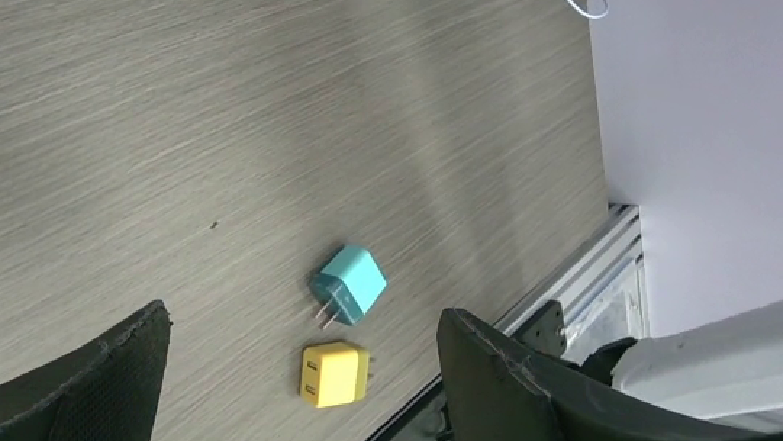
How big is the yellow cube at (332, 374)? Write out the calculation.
True span: about 4.9 cm
Edge pixels: (302, 374), (367, 374)
Span in the image = 367 - 302 = 65 px
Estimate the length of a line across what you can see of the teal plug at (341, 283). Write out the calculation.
True span: about 4.5 cm
Edge pixels: (325, 267), (367, 311)
Span in the image = sqrt((367 - 325)^2 + (311 - 267)^2) = 61 px
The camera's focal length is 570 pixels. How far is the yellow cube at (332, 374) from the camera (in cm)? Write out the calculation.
Depth = focal length * true span / span in the image = 570 * 4.9 / 65 = 43.0 cm
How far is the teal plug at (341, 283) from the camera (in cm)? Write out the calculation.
Depth = focal length * true span / span in the image = 570 * 4.5 / 61 = 42.0 cm
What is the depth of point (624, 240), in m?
0.722
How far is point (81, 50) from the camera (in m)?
0.299
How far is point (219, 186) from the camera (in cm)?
36.0
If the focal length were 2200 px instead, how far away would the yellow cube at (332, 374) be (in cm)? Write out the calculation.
Depth = focal length * true span / span in the image = 2200 * 4.9 / 65 = 165.8 cm
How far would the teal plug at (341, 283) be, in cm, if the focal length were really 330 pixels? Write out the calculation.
Depth = focal length * true span / span in the image = 330 * 4.5 / 61 = 24.3 cm
